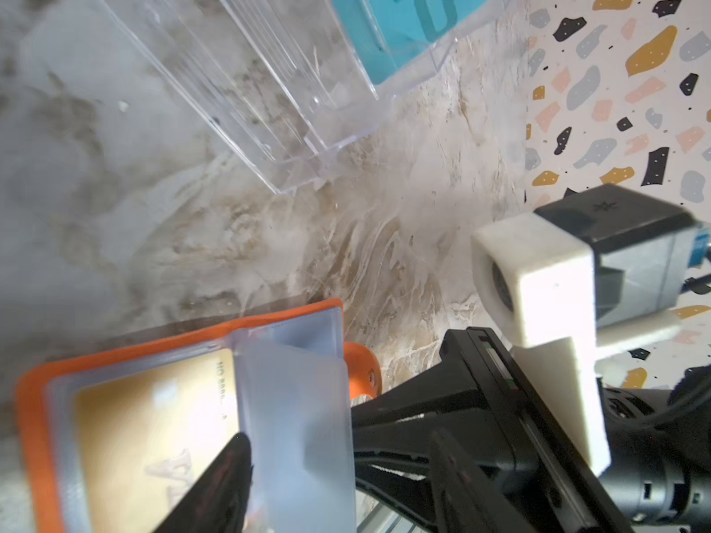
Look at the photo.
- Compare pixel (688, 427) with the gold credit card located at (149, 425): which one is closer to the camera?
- The gold credit card located at (149, 425) is in front.
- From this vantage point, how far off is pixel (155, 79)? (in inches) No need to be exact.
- 5 in, roughly.
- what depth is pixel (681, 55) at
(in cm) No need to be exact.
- Approximately 48 cm.
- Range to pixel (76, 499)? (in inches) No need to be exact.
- I'd say 4 in.
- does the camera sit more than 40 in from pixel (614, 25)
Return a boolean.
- false
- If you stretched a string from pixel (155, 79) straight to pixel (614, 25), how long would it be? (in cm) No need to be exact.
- Somewhere around 69 cm.
